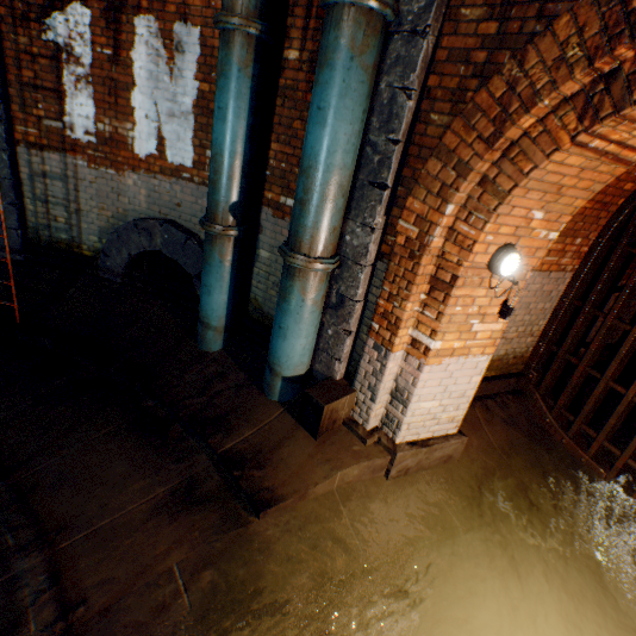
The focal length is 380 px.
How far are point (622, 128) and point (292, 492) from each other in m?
3.80

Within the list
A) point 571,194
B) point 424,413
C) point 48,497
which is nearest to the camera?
point 571,194

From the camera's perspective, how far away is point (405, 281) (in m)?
3.52

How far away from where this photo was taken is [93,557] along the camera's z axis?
296 cm

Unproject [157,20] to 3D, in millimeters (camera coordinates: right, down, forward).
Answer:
(-1901, -3535, 4370)

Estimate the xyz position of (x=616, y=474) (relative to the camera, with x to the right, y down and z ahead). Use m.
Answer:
(3.72, 1.94, 4.86)

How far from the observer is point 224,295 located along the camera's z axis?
4.77 meters

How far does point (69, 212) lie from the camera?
225 inches

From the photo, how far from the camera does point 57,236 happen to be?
5907 millimetres

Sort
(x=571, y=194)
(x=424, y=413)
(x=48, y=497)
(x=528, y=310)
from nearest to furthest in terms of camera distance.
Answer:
(x=571, y=194), (x=48, y=497), (x=424, y=413), (x=528, y=310)

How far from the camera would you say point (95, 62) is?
15.6 feet

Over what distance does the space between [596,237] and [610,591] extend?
12.6 feet

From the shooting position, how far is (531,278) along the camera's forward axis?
4768 mm

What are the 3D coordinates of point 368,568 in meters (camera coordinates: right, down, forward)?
(0.45, 2.22, 3.48)

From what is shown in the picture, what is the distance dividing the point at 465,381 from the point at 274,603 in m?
2.64

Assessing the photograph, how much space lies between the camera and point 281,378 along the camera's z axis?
4.39 meters

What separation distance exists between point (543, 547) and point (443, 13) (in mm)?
5089

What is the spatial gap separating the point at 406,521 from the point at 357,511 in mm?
501

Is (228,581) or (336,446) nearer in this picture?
(228,581)

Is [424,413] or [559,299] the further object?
[559,299]

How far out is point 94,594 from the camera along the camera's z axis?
277 cm

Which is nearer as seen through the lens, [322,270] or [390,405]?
[322,270]

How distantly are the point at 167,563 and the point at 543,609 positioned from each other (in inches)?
130
